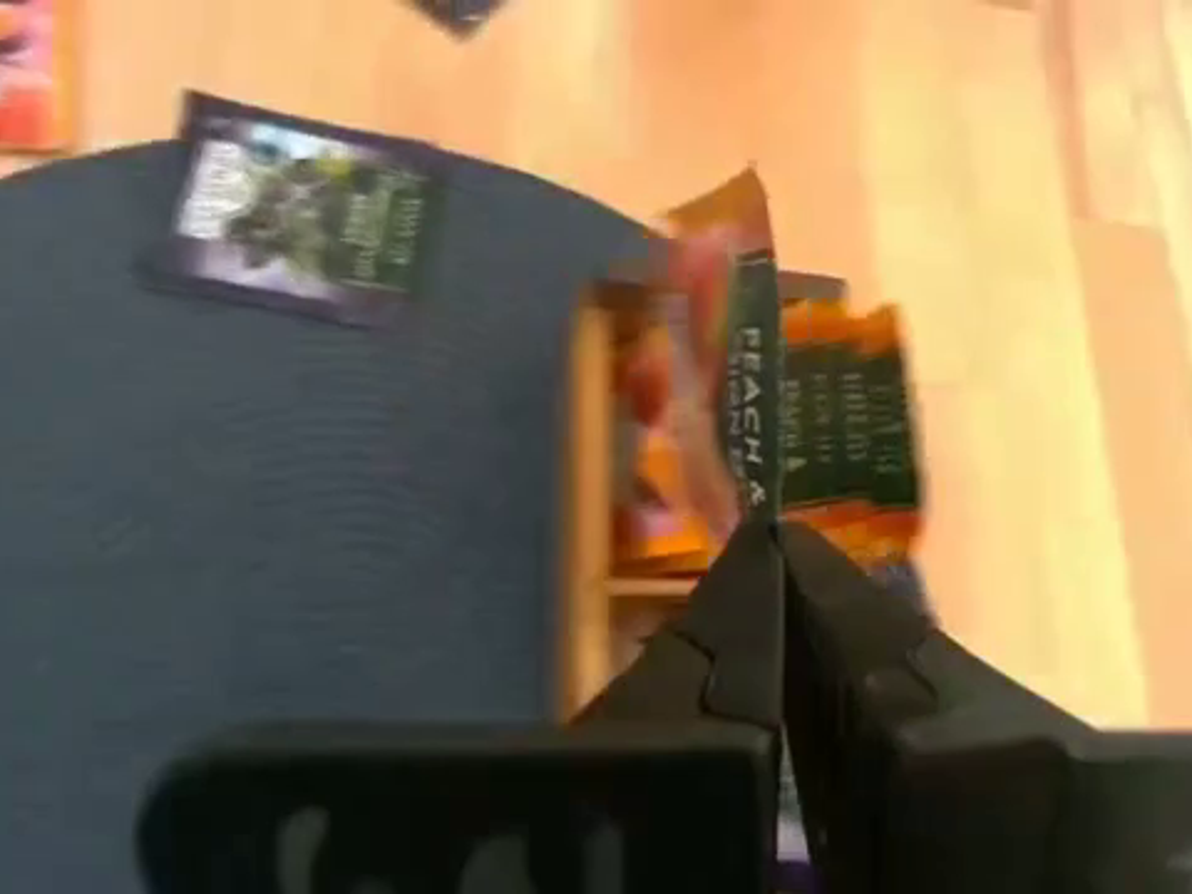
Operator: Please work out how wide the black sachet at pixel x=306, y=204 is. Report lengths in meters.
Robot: 0.071m.
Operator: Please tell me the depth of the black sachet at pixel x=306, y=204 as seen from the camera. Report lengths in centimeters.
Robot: 24.8cm.
